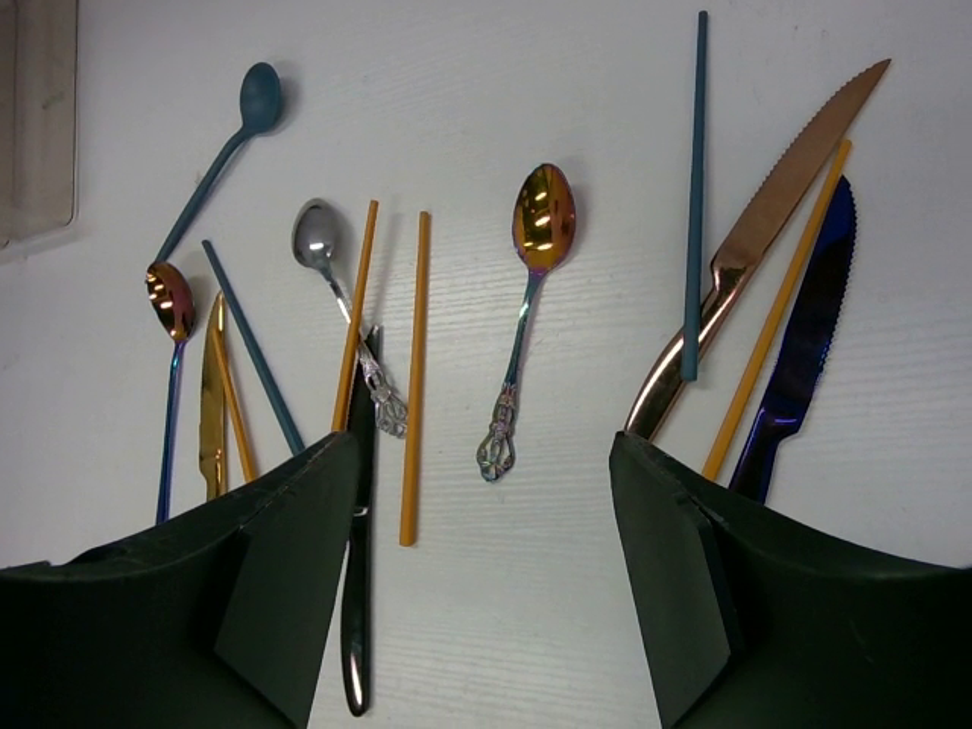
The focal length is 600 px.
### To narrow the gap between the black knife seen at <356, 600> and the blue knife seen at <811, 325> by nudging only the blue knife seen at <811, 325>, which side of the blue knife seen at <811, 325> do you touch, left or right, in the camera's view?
right

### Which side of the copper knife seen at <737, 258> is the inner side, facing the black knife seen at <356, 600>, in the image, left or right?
left

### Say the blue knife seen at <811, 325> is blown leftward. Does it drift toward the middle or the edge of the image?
the middle

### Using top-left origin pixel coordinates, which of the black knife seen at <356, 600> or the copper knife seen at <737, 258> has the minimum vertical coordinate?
the copper knife

